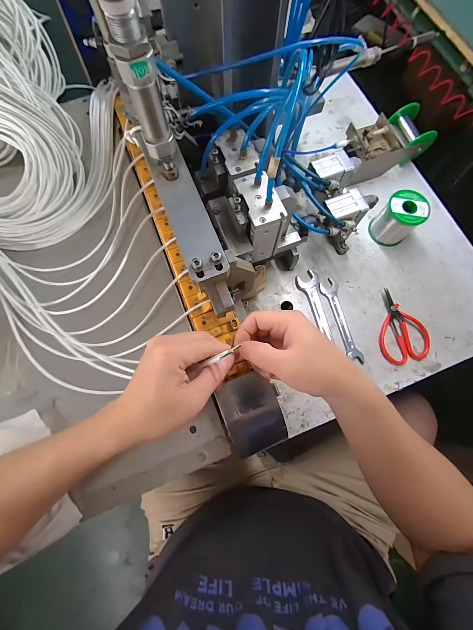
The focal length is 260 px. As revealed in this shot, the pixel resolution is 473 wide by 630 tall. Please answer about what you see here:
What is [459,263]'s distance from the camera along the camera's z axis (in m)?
0.492

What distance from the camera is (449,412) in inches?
54.83

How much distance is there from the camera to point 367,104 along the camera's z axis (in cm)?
60.1

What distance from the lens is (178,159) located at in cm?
29.3

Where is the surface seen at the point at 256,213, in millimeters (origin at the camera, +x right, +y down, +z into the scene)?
(23, -118, 298)

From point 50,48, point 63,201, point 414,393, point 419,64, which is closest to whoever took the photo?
point 63,201

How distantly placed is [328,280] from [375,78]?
6.044 feet

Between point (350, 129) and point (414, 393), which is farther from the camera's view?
point (414, 393)

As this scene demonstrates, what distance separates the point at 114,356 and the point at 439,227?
0.633 m

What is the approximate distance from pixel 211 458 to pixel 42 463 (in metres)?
0.155

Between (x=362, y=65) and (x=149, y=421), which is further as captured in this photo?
(x=362, y=65)

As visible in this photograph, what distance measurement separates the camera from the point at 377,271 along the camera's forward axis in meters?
0.483

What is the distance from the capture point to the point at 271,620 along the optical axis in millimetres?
228

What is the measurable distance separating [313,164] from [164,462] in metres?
0.480

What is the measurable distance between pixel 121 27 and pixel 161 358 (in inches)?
9.75

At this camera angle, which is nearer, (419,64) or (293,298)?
(293,298)

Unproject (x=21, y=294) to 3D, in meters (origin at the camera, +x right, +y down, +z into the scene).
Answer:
(-0.269, -0.026, 0.322)

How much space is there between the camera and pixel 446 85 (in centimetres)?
123.9

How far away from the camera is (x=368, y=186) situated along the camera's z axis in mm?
539

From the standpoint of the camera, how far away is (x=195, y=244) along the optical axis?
0.860 feet

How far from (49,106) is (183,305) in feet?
1.257

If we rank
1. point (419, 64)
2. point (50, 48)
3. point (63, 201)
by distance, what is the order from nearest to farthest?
point (63, 201)
point (50, 48)
point (419, 64)

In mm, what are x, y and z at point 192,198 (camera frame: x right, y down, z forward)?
(-48, -128, 281)
